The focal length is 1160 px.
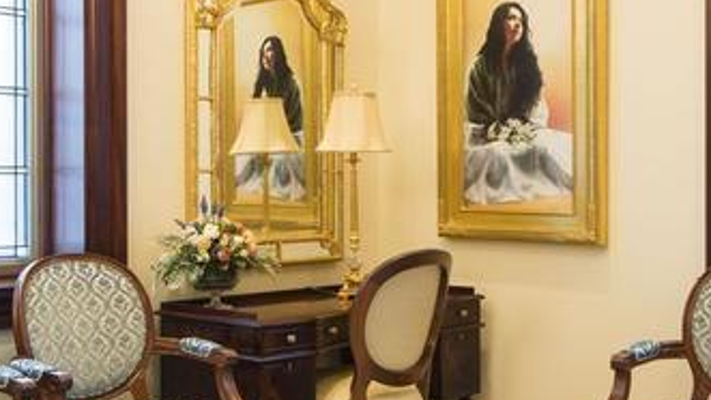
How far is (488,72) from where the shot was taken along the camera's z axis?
468 centimetres

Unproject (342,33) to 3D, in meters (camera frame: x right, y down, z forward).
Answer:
(-0.06, -0.69, 4.86)

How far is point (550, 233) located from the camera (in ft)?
14.7

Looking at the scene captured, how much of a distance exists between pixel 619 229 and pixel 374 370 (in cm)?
107

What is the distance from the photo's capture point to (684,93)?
4.14 metres

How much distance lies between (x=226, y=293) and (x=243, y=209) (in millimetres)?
349

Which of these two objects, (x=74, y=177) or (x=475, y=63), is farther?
(x=475, y=63)

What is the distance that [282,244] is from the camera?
4621 mm

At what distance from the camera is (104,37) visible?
3964 millimetres

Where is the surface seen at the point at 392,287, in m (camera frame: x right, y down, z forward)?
(0.12, 0.30, 3.99)

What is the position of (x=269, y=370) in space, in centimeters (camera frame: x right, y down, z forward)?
(-29, 57, 387)

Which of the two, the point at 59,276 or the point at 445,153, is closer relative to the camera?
the point at 59,276

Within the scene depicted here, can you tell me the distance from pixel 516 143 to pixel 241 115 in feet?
3.56

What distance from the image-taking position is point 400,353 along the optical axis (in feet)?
13.4

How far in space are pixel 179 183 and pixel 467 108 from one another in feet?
4.07

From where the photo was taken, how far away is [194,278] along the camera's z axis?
4.02m

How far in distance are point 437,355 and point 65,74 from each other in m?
1.73

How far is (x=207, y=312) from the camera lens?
4.02 meters

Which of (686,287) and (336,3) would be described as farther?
(336,3)

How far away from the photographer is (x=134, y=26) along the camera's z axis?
4.11m

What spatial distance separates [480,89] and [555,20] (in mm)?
419
